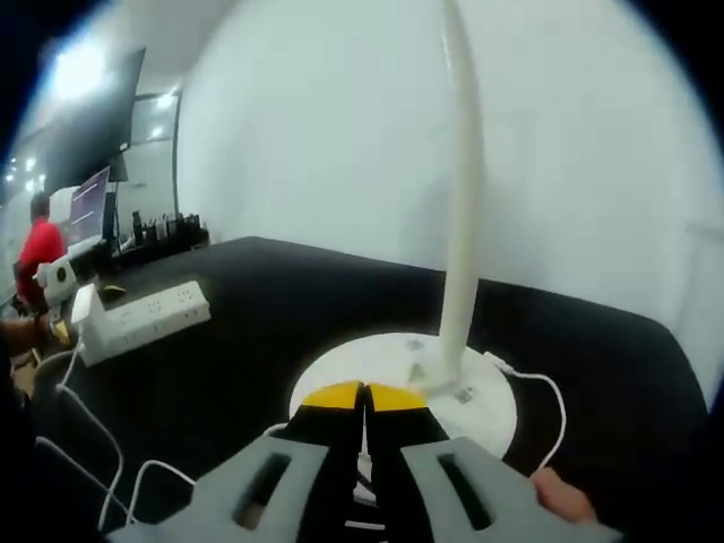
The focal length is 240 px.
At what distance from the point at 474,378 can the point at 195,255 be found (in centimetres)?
73.3

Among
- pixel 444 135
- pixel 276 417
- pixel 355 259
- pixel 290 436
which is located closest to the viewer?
pixel 290 436

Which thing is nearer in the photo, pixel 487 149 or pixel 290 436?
pixel 290 436

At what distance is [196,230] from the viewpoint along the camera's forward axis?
1.173 m

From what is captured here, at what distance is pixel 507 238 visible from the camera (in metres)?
0.320

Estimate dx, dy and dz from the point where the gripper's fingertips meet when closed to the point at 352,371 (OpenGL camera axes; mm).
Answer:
(-20, -14, -31)

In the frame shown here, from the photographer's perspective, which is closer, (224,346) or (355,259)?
(224,346)

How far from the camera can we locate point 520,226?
0.301 metres

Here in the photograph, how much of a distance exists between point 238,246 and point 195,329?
0.497 m

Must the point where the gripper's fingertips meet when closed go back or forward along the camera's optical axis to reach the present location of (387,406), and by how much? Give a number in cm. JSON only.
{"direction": "back", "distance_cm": 4.4}

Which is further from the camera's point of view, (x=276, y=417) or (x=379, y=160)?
(x=379, y=160)

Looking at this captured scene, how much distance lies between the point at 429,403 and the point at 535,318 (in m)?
0.198

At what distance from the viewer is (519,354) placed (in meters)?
0.177

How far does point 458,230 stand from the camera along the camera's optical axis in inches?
4.36

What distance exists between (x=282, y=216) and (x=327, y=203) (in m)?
0.203

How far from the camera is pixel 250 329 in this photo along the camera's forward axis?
0.766 ft

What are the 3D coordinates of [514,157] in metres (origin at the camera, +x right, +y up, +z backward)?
(0.221, 0.171, -0.275)

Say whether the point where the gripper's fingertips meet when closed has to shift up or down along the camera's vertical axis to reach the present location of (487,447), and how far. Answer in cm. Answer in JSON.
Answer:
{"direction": "down", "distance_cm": 3.7}

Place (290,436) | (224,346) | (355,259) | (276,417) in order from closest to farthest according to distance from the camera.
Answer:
(290,436)
(276,417)
(224,346)
(355,259)

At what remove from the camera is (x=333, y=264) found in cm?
45.6

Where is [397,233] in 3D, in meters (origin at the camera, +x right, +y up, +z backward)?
(0.062, 0.075, -0.445)

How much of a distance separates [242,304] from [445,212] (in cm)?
34.0

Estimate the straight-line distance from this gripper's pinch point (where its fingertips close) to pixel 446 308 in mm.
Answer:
50

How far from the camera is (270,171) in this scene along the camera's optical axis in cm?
64.7

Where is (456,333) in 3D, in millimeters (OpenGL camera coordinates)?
(53, -35, -130)

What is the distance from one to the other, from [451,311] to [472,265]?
0.029 m

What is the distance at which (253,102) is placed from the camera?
627mm
